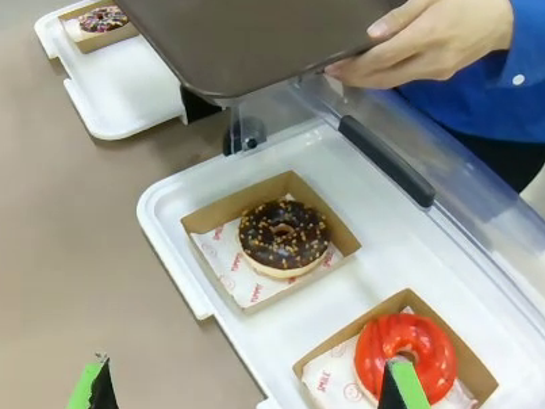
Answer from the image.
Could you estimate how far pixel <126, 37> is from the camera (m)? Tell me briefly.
The distance between the lens and pixel <126, 37> is 0.801 m.
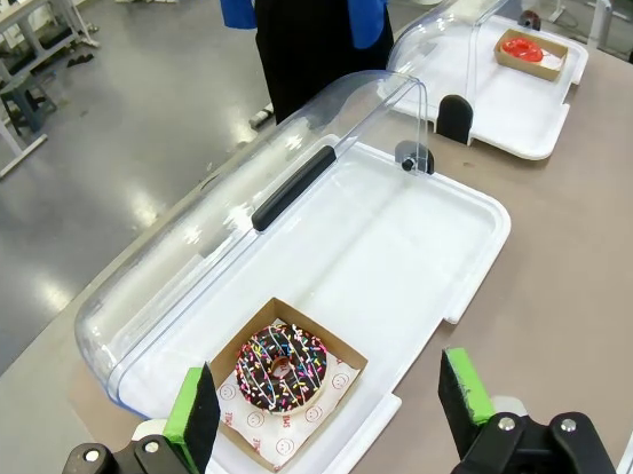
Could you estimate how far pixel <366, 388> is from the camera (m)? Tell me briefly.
The distance between the lens and pixel <366, 388> is 0.402 m.
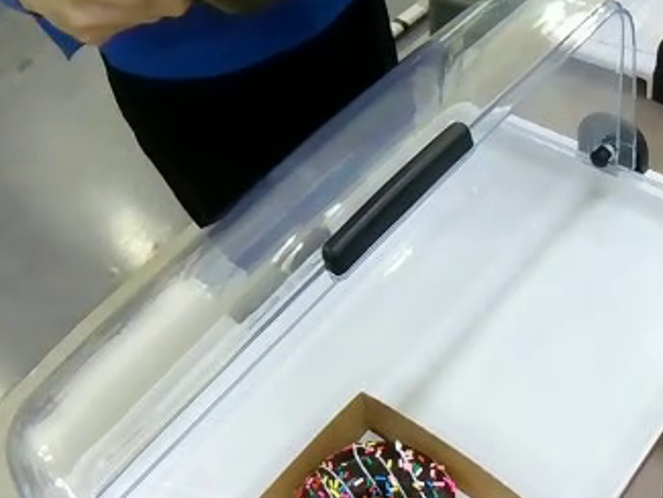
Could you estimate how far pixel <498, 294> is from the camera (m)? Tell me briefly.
The distance between the lens and pixel <498, 294> is 0.503 m.
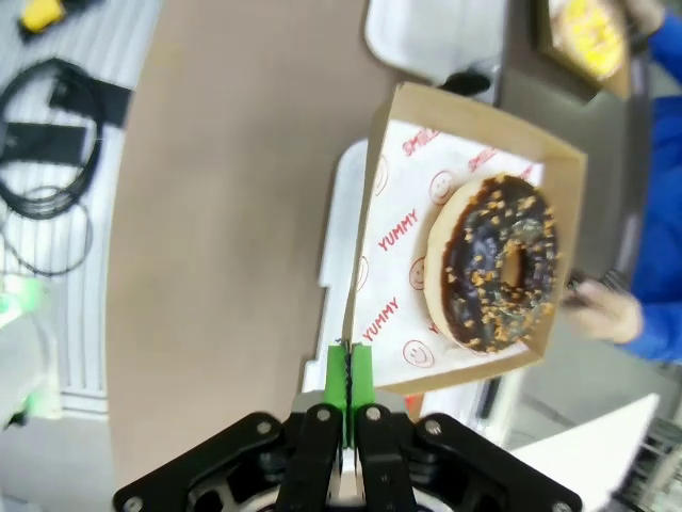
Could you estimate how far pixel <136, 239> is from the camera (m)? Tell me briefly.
The distance between the lens and pixel <136, 239> is 0.387 m.
